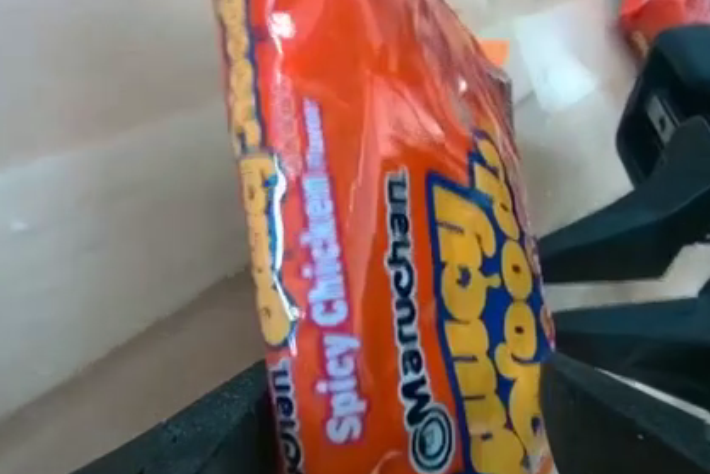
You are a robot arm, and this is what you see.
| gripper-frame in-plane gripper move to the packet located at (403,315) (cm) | 0 to the left, 2 up |
